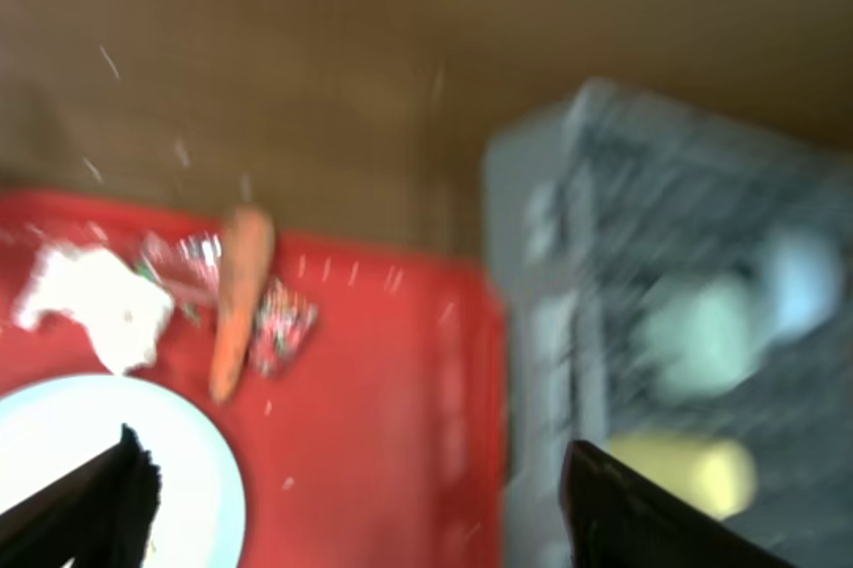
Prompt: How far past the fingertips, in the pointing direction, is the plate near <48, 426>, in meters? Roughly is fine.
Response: 0.17 m.

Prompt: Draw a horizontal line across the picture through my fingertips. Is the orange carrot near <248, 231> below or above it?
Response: Above.

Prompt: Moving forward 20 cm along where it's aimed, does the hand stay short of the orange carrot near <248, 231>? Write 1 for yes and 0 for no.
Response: 1

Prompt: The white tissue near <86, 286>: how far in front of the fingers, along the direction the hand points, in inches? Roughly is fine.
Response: 8 in.

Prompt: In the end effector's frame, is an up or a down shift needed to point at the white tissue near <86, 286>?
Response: Down.

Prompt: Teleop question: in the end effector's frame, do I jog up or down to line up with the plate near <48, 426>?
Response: Down.

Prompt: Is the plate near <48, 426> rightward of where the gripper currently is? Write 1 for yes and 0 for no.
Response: 0

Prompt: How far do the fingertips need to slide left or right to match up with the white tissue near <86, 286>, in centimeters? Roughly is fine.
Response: 16 cm left.

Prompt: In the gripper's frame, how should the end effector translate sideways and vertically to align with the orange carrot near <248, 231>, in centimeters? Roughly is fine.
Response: 7 cm left, 5 cm down.

